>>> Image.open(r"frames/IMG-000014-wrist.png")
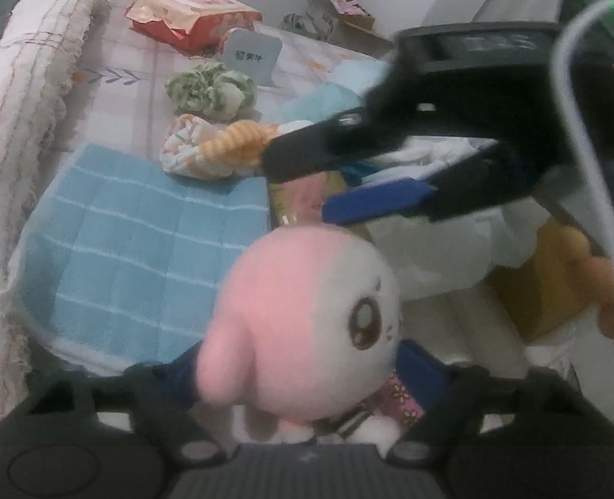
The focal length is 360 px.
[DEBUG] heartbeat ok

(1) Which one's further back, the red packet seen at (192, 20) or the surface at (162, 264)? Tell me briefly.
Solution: The red packet seen at (192, 20), by depth.
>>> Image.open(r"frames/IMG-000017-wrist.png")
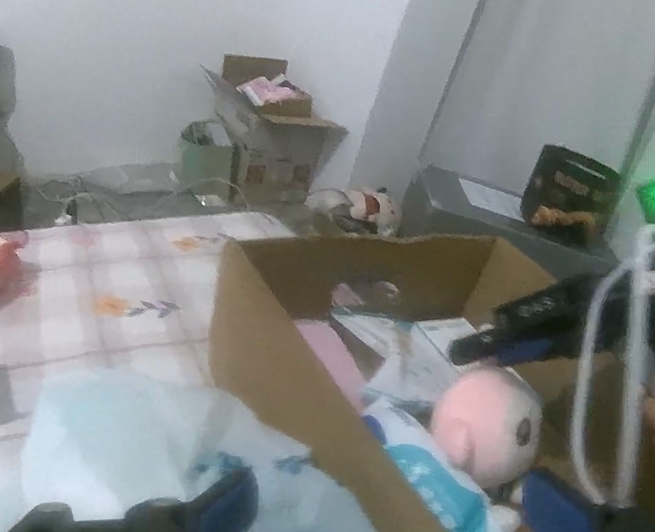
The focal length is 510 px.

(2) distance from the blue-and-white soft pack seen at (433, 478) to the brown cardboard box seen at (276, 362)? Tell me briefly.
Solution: Straight line: 11.2 cm.
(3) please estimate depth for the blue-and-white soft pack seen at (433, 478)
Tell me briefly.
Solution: Approximately 26.9 cm.
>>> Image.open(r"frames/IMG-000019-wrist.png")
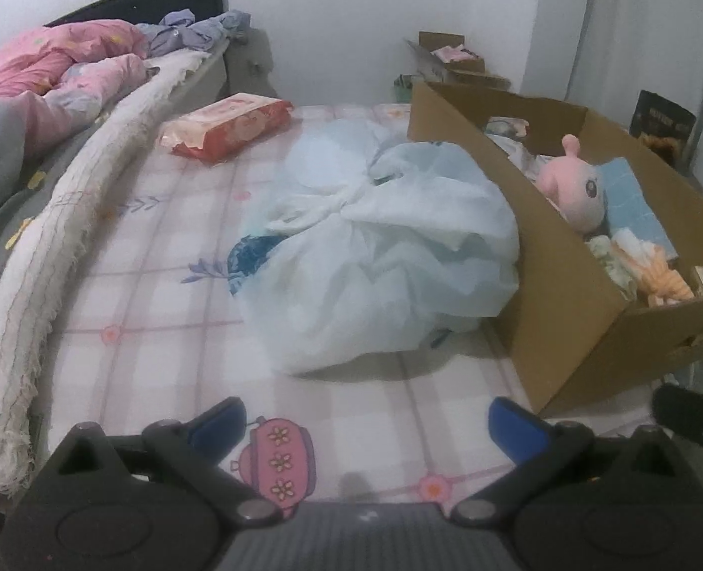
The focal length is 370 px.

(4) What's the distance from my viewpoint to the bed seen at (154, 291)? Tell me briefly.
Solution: Maybe 30.3 cm.
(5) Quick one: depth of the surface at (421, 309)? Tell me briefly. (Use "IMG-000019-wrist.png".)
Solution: The depth is 22.6 cm.
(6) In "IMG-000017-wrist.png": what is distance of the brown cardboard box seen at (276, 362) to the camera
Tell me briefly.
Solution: Maybe 27.3 cm.
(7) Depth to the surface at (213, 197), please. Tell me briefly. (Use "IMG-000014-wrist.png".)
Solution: I'd say 22.1 cm.
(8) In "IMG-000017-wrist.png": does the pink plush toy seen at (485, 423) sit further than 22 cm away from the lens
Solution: yes
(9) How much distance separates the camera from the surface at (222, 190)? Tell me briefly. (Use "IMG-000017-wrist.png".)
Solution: The camera is 171.8 cm from the surface at (222, 190).
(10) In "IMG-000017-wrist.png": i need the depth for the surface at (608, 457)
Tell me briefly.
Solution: Approximately 31.6 cm.
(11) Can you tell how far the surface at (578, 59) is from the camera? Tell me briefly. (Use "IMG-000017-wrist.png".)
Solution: About 127.7 cm.
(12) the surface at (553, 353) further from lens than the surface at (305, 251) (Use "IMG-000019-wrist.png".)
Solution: no
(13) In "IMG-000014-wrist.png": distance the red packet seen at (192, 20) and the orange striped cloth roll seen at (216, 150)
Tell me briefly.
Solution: 25.5 cm
